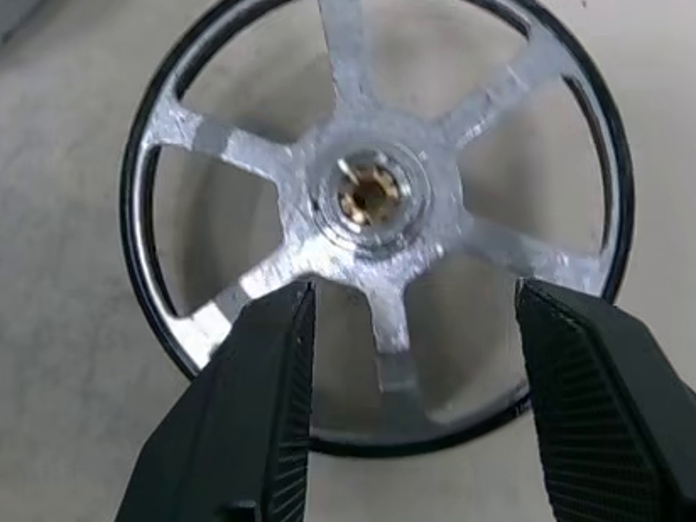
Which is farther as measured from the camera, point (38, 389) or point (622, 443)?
point (38, 389)

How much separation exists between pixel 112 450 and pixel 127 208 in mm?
44

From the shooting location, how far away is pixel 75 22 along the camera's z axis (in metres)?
0.140

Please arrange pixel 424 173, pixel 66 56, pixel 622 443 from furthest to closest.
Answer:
pixel 66 56 → pixel 424 173 → pixel 622 443

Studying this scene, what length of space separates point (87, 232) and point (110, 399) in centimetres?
3.3

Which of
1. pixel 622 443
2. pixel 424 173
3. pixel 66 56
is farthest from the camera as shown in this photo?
pixel 66 56

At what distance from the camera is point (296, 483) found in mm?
73

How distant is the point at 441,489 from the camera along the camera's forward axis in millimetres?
97

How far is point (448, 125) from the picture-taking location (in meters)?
0.112

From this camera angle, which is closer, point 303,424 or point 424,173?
point 303,424

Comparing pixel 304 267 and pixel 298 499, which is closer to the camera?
pixel 298 499

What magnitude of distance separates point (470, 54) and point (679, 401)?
0.320ft

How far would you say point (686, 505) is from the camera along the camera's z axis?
0.059m

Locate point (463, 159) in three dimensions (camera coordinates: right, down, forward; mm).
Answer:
(24, -20, 135)

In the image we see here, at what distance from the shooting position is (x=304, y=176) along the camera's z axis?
112 mm

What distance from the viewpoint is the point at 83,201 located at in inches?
5.22

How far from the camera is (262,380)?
7.2 centimetres

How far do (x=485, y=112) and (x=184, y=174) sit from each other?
0.061 m

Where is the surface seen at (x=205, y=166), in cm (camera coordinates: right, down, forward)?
(-2.9, -1.9, 13.5)

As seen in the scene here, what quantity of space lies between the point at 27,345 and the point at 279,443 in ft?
0.267

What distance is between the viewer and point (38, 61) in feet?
0.453

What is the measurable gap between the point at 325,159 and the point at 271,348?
44 mm

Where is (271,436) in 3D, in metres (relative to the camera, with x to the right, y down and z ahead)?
(-0.007, 0.017, 0.065)
